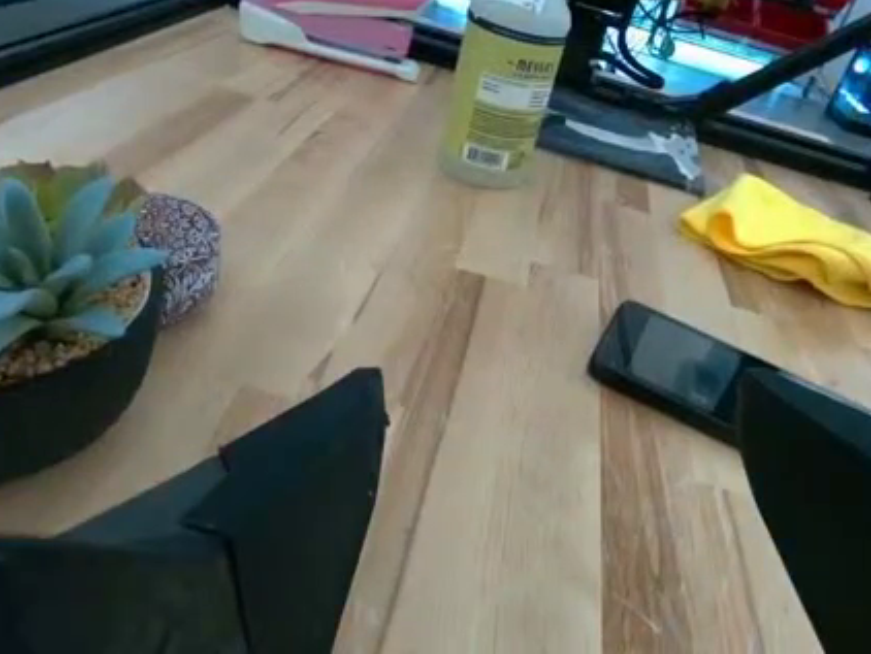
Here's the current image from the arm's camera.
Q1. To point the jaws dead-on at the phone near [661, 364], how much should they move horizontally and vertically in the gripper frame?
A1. 7.9 cm to the right, 11.7 cm down

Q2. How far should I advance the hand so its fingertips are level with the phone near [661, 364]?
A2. 25.2 cm

